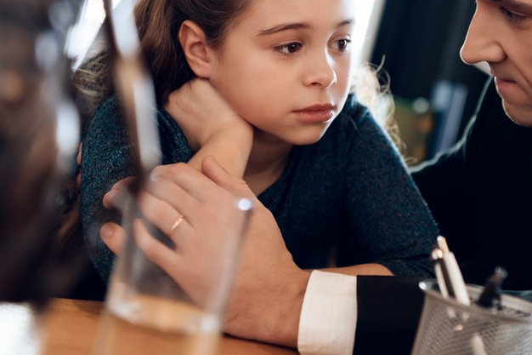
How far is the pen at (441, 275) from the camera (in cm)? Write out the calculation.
Opposite edges: (436, 247), (445, 297)
Actual span across the line of sight ≈ 3.6 cm
Apparent span = √((445 − 436)² + (297 − 247)²) = 51 px
Focal length ≈ 1860 px
Depth = focal length × actual span / apparent span = 1860 × 3.6 / 51 = 131.3 cm
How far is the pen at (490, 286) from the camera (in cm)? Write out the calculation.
Opposite edges: (496, 267), (486, 308)
Actual span across the line of sight ≈ 2.9 cm
Apparent span = √((496 − 486)² + (308 − 267)²) = 42 px
Depth = focal length × actual span / apparent span = 1860 × 2.9 / 42 = 128.4 cm
